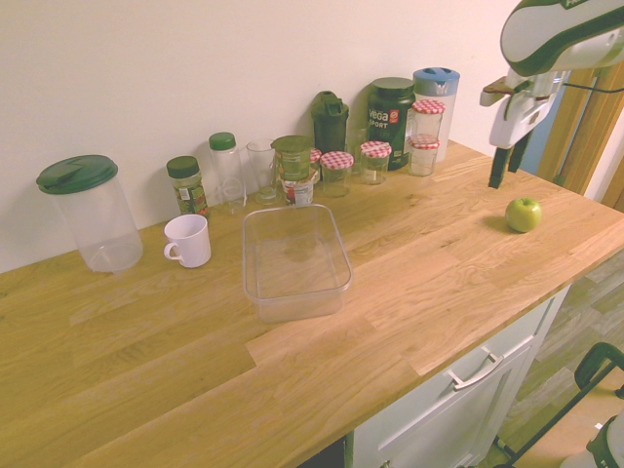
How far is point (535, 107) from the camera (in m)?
0.65
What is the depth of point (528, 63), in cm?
49.4
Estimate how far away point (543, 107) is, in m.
0.68
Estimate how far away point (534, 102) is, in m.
0.62
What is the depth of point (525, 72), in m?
0.51
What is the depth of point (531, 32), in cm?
47.0
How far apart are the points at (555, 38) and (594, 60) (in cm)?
9.7
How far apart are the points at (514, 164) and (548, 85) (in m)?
0.19
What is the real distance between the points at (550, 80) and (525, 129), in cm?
7.9
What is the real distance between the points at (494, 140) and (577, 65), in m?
0.15
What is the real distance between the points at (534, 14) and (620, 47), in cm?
12.6
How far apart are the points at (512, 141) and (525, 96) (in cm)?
7.2
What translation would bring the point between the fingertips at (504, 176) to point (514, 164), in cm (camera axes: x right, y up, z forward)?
2.7, 2.7, 1.6
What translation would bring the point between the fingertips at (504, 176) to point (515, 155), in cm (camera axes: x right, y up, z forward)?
2.5, 4.3, 0.7
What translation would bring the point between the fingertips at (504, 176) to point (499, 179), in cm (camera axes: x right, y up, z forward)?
-3.0, -1.2, -4.2
